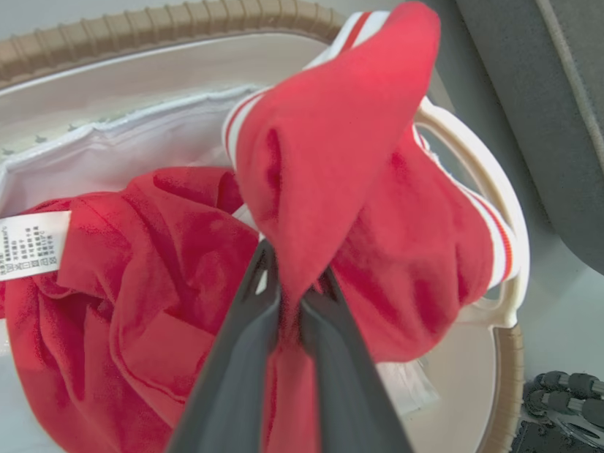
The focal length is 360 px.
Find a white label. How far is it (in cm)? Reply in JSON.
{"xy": [31, 244], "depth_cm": 16.2}
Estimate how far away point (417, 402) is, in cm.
20.1
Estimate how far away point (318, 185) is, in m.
0.092
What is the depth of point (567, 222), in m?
0.361
